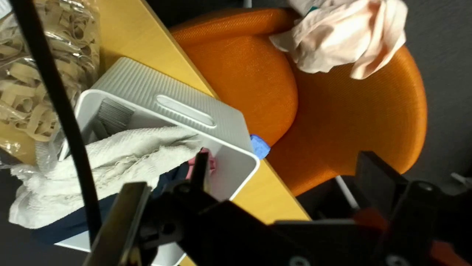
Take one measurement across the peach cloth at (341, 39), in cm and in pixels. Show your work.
Physical size ~ 26.4 cm
Edges: (270, 39), (405, 39)
Size in pixels = 405 - 270 = 135 px
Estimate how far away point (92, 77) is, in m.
0.418
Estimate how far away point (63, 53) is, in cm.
36.2
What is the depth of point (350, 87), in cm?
65.9
